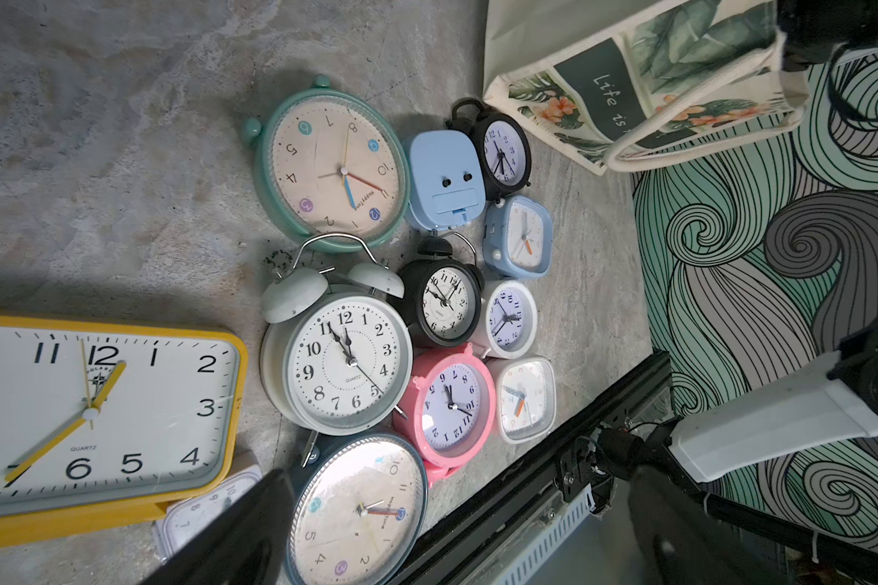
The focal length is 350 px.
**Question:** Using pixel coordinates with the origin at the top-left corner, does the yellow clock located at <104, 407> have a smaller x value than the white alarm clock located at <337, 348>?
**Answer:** yes

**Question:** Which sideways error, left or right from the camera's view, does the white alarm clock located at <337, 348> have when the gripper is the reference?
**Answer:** left

